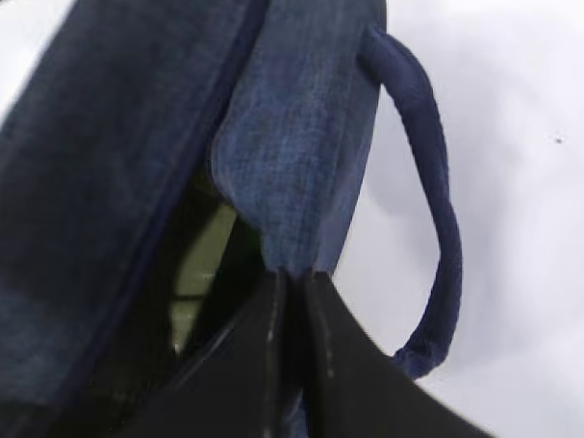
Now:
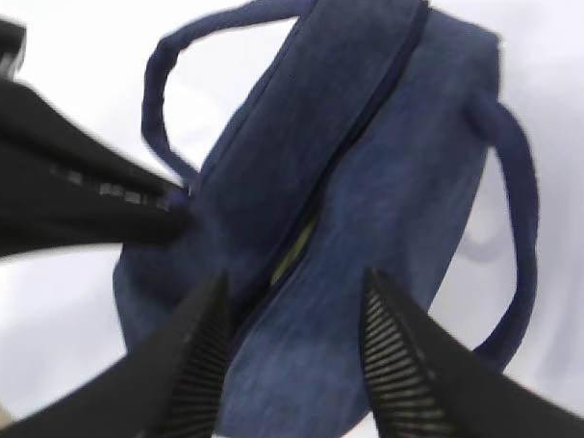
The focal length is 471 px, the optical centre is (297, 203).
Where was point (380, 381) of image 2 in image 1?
on the gripper
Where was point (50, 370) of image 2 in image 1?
out of view
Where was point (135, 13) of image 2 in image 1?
out of view
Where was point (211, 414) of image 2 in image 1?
on the gripper
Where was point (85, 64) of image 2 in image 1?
out of view
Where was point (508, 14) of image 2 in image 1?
out of view
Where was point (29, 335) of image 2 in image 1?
out of view
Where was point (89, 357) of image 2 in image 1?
out of view
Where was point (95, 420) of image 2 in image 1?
on the gripper
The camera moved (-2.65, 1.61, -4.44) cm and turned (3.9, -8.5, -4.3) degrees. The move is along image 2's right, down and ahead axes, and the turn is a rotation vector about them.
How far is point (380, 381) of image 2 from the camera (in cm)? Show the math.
Match in image 1: it moves with the camera, so can't triangulate
Depth ≈ 9.9 cm
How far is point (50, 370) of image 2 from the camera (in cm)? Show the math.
Match in image 1: out of view, so can't triangulate
Depth ≈ 36.1 cm
